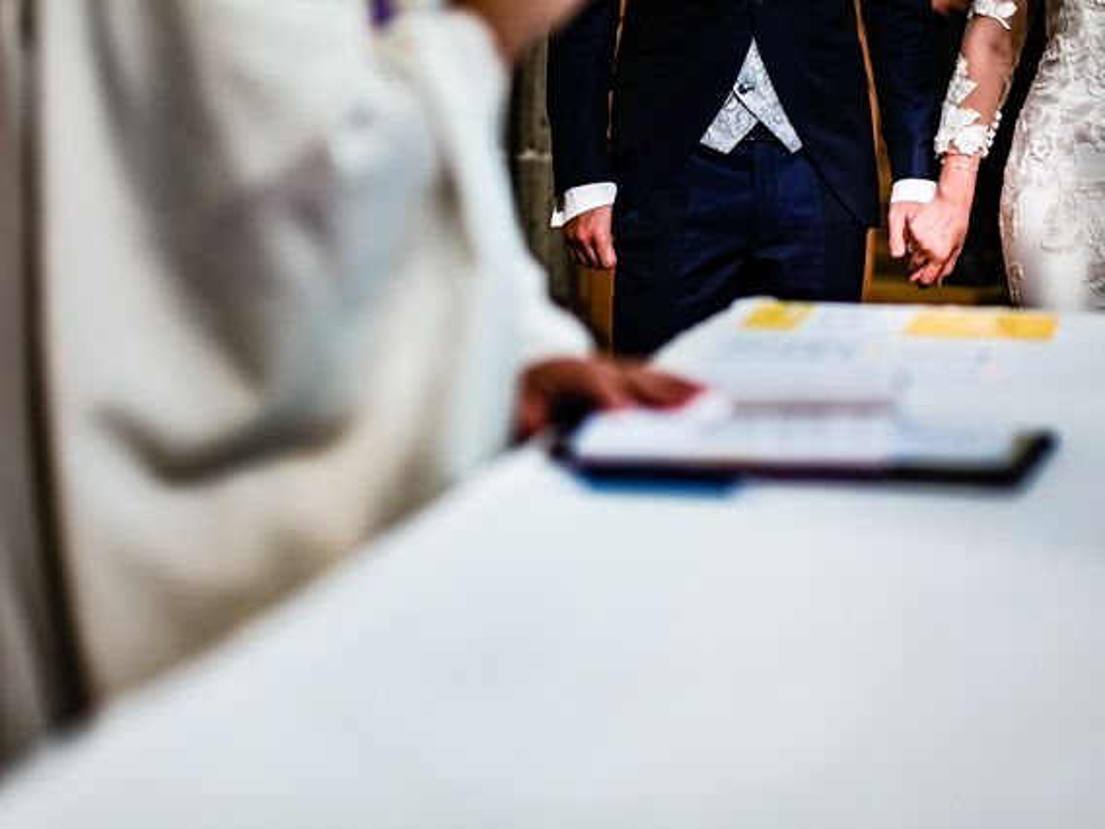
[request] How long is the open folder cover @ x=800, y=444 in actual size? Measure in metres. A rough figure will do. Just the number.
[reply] 0.4
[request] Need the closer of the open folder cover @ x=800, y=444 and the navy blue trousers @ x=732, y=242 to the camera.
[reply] open folder cover
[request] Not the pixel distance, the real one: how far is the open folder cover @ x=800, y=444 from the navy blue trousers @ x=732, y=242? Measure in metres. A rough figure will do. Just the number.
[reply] 1.8
